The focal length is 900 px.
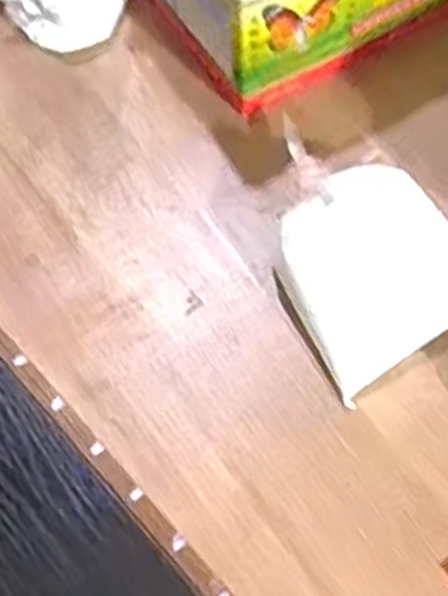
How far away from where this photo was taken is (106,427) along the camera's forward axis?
55.4cm

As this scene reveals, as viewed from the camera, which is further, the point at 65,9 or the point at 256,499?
the point at 65,9

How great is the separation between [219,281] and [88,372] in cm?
10.6

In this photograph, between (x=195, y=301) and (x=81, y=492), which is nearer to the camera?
(x=81, y=492)

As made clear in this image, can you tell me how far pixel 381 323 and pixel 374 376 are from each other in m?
0.034

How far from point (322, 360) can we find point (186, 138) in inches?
8.13

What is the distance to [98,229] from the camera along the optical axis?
617 millimetres

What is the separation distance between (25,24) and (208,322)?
0.939 feet

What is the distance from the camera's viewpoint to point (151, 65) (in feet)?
2.289

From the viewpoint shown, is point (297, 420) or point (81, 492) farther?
point (297, 420)

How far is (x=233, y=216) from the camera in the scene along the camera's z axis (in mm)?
627

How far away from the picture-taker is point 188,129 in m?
0.668

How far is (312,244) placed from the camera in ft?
1.869

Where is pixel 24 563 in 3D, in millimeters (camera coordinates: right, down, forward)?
(-107, 143, 478)

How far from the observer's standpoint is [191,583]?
0.468 meters

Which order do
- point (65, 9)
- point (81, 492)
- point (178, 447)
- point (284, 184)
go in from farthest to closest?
point (65, 9), point (284, 184), point (178, 447), point (81, 492)

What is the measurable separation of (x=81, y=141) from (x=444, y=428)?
32.6cm

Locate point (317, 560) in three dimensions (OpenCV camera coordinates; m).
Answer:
(0.055, 0.155, 0.519)

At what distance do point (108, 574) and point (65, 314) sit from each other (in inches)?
7.08

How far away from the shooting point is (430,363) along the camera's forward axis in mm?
558

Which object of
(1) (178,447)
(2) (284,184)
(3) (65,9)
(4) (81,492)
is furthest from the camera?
(3) (65,9)

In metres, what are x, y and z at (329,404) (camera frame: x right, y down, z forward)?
(0.066, 0.067, 0.555)

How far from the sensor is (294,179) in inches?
23.68
